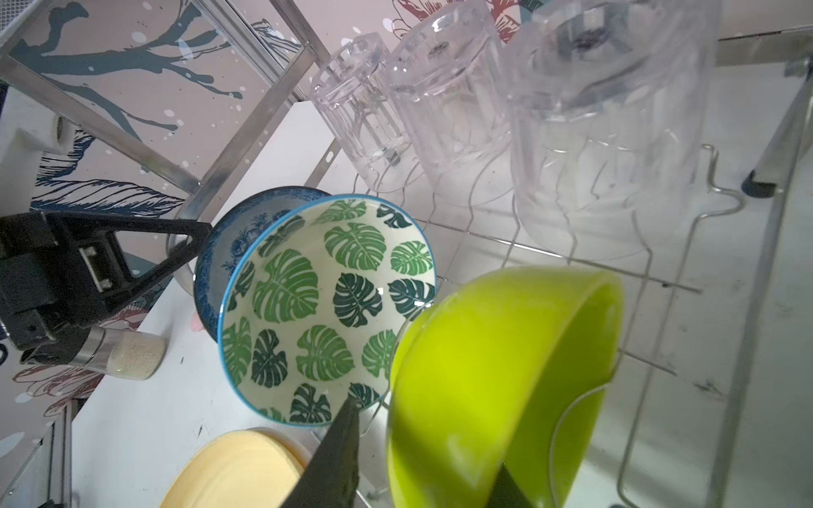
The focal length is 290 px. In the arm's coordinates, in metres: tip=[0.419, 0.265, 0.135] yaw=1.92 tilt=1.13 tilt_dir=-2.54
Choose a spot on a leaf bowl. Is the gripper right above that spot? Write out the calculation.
Leaf bowl: at (321, 303)
Spot straight below the gripper: (402, 413)
Gap right in the image ≈ -0.082 m
Gap up in the image ≈ 0.069 m
Image right, in the arm's axes = (cos(yaw), sin(yaw)) = (cos(1.92), sin(1.92)) = (-0.342, 0.940)
Image up, in the arm's axes = (-sin(yaw), cos(yaw)) = (-0.940, -0.342)
Move = gap right × image right + gap up × image up = -0.082 × (-0.342, 0.940) + 0.069 × (-0.940, -0.342) = (-0.037, -0.101) m
Target = tip + move = (0.419, 0.265) + (-0.037, -0.101) = (0.382, 0.164) m
Distance to move = √((-0.037)² + (-0.101)²) = 0.108 m
Lined up (within 0.02 m)? 0.108 ≥ 0.02, so no
